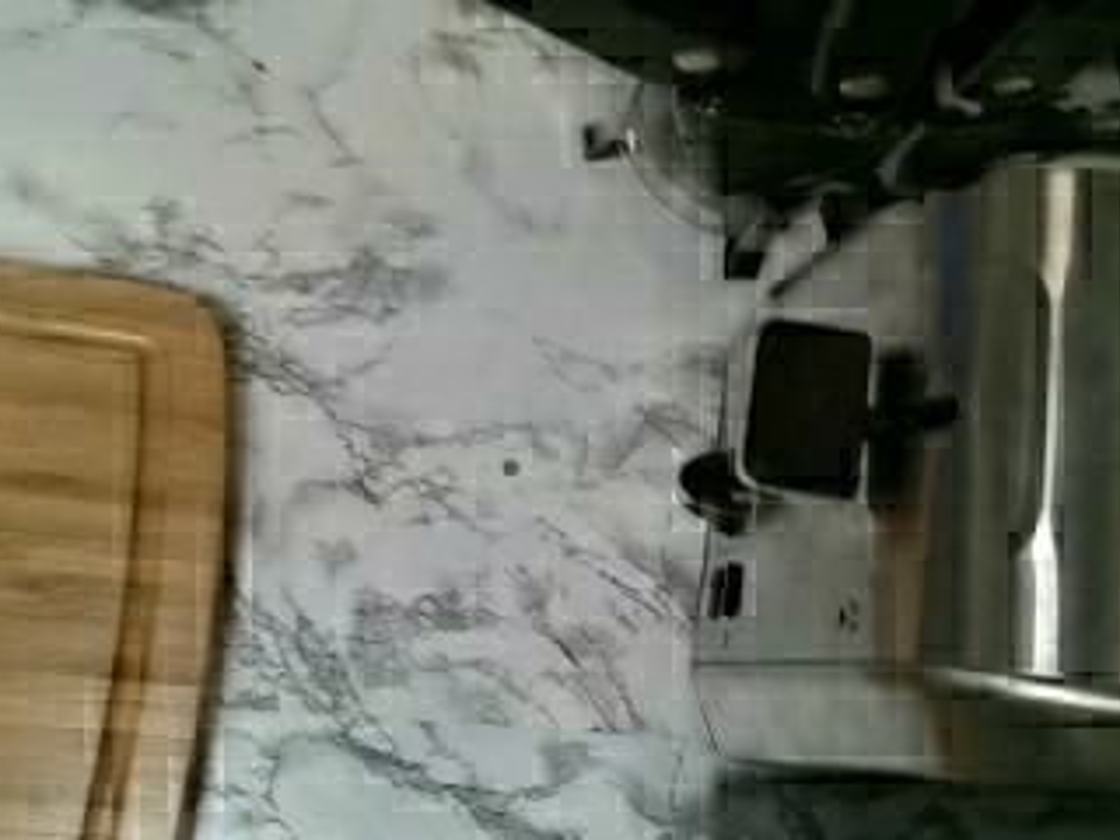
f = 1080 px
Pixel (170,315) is 2.0 cm above the counter.
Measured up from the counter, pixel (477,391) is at 0.0 cm.
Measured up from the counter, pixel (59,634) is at 1.9 cm.
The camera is 37.2 cm above the counter.
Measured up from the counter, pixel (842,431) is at 15.5 cm.
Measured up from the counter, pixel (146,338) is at 1.9 cm.
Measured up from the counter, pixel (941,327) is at 16.7 cm.
